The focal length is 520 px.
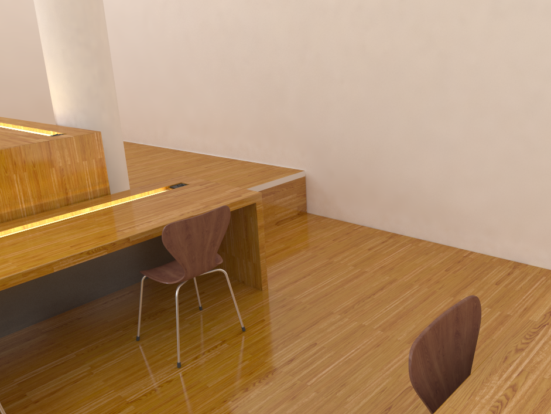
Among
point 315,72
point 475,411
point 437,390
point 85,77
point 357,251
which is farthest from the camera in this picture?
point 315,72

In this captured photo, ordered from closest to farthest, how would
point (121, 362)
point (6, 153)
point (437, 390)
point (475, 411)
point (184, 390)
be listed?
point (475, 411) → point (437, 390) → point (184, 390) → point (121, 362) → point (6, 153)

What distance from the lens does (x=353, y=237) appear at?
3872 mm

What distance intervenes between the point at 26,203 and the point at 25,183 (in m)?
0.11

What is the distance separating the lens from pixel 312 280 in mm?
3232

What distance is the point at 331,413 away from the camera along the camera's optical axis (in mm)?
2076

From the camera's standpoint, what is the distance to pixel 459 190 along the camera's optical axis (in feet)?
11.4

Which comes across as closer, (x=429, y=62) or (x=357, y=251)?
(x=429, y=62)

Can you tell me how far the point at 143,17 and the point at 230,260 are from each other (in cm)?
340

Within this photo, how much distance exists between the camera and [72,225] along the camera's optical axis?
260 centimetres

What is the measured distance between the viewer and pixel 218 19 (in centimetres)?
468

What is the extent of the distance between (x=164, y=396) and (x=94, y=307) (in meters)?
1.03

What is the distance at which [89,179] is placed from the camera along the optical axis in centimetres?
304

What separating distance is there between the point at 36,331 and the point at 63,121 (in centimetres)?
139

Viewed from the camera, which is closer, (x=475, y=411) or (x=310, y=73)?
(x=475, y=411)

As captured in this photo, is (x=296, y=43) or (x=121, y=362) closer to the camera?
(x=121, y=362)

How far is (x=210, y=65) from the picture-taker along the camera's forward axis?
492 cm

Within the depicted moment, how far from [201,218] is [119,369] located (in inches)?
32.1

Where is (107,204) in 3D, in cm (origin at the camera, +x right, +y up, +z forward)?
(-96, 1, 297)

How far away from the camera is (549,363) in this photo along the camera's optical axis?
132cm

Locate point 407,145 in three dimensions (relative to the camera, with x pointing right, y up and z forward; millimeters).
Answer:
(931, 431, 3654)

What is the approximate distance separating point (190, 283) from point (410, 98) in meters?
1.92

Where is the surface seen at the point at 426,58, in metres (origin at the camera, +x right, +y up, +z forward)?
(0.99, 0.97, 3.39)
